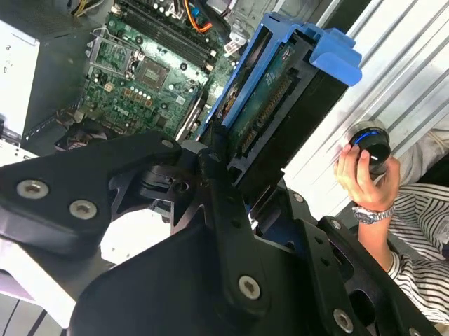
[request] Is the small square chip located at <153, 73> more than 1.1 in in width?
[reply] Yes
[request] From this vantage point, how far off is the small square chip located at <153, 73>, in inches?
[reply] Around 17.2 in
